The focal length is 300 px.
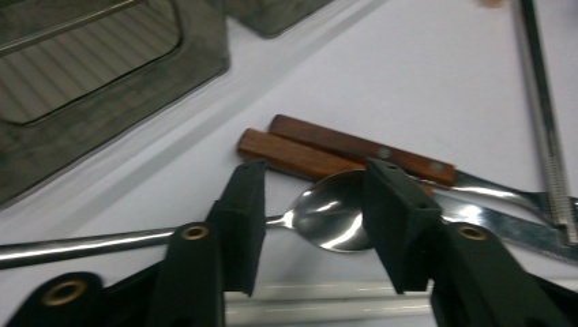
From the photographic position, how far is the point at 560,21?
0.807ft

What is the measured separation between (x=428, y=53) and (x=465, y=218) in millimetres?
130

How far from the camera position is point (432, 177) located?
14.7 centimetres

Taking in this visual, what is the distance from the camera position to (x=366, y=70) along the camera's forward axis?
0.656 feet

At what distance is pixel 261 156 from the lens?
0.15 metres

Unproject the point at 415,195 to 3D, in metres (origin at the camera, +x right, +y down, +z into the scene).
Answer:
(0.033, 0.009, 0.077)

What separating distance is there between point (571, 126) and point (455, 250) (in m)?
0.19

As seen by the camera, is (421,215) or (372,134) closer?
(421,215)

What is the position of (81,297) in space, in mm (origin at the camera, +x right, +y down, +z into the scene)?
(-37, 24, 53)

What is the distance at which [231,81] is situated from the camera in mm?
188

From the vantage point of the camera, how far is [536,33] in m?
0.23

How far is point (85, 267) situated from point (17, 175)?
0.05 meters

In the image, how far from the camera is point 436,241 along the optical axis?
69 millimetres

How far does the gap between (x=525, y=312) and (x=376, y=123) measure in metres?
0.14

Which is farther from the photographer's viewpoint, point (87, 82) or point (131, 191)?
point (87, 82)

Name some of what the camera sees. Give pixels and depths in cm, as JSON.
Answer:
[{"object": "knife", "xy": [321, 162], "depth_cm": 14.3}, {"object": "metal spoon", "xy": [334, 218], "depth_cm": 13.1}, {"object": "fork", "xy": [355, 145], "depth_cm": 15.3}]

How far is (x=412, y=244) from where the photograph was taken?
7.2 centimetres

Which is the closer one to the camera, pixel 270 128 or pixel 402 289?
pixel 402 289
